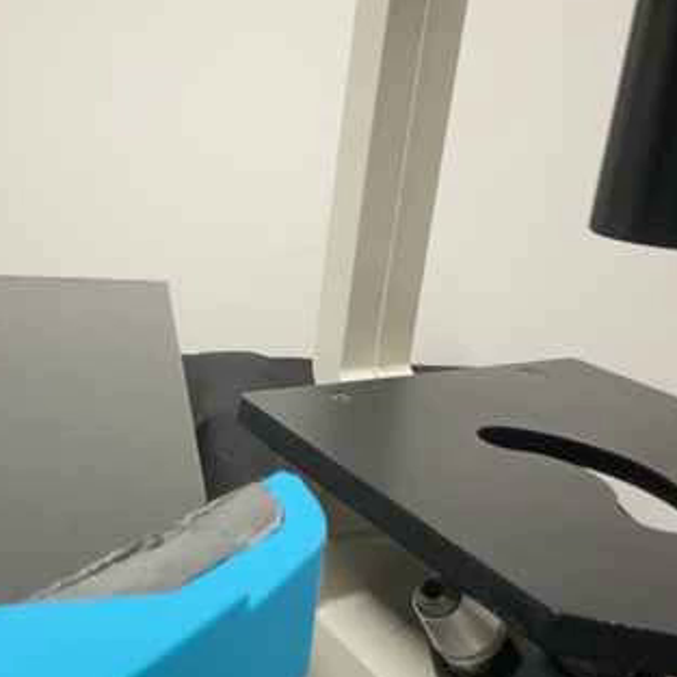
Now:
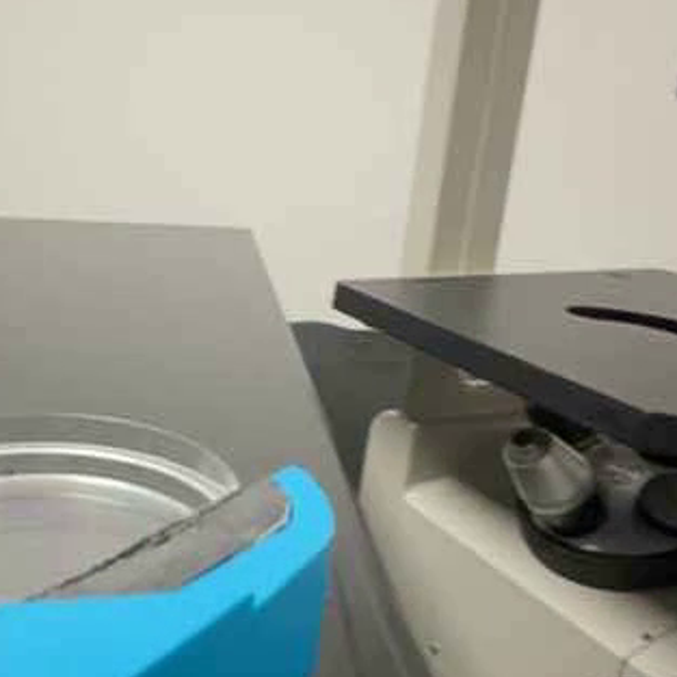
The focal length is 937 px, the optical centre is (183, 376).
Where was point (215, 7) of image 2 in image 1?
[166, 113]
